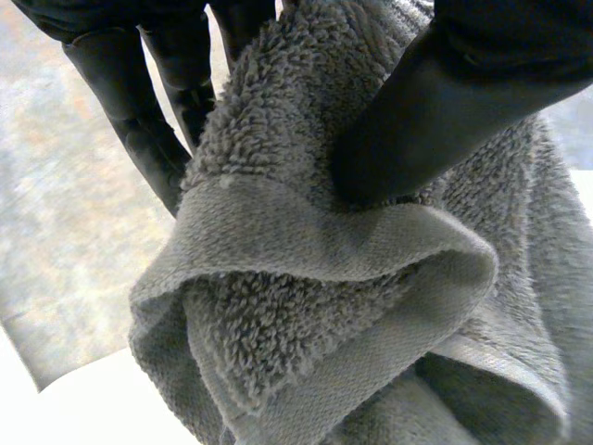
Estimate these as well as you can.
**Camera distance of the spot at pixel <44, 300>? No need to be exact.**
around 25 inches

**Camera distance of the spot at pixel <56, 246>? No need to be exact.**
around 25 inches

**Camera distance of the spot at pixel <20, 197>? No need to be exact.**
around 24 inches

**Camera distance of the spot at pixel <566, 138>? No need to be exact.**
around 36 inches

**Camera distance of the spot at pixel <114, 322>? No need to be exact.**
around 27 inches

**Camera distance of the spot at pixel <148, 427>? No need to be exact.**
around 18 inches

